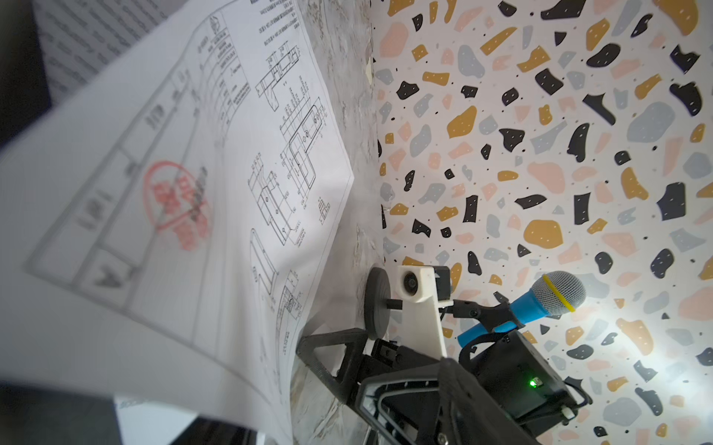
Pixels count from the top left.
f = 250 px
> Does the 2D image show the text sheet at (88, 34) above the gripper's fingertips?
yes
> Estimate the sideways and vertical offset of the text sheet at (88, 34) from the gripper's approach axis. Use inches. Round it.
left: 4, up: 4
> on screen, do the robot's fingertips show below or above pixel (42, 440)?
above
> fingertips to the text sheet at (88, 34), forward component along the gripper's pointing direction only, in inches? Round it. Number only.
2
